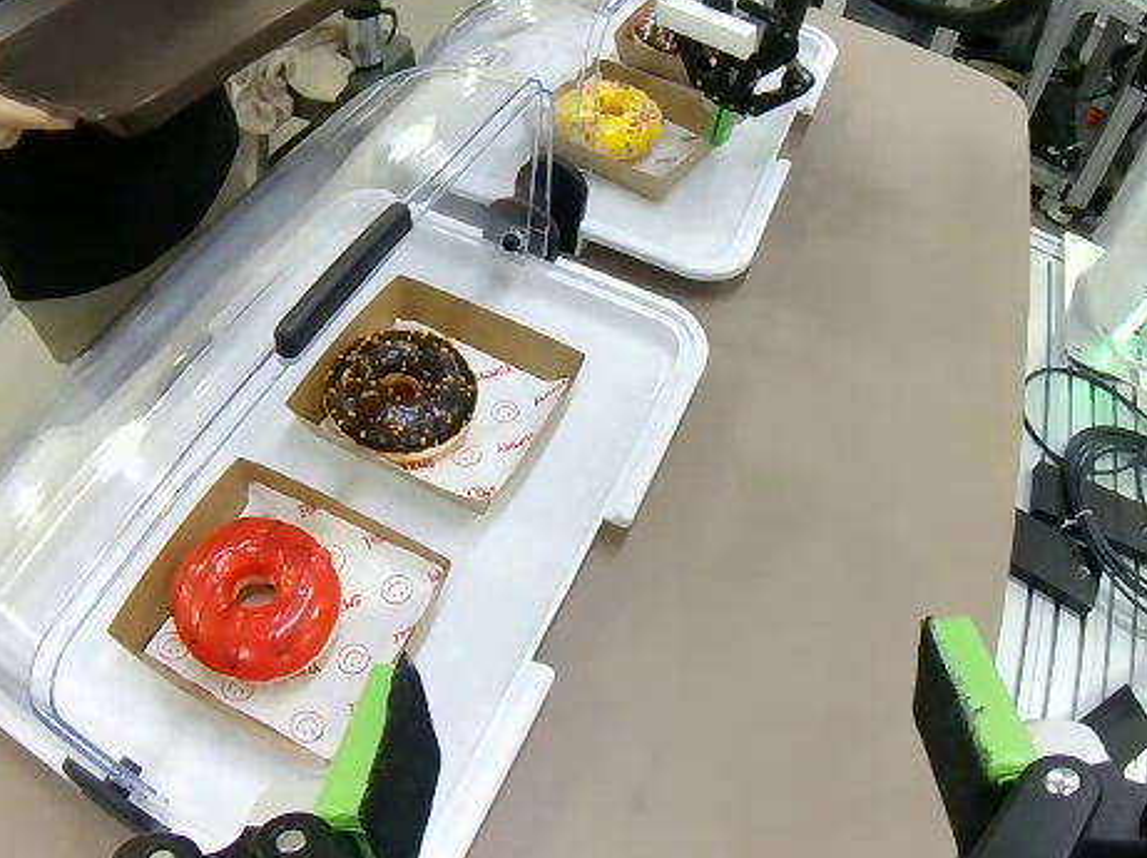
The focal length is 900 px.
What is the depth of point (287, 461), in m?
0.522
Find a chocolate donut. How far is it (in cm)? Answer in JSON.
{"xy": [401, 389], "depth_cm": 53.6}
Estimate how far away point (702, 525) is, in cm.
54.4
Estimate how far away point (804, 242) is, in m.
0.725
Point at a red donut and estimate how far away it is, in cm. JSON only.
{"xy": [269, 642], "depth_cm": 42.1}
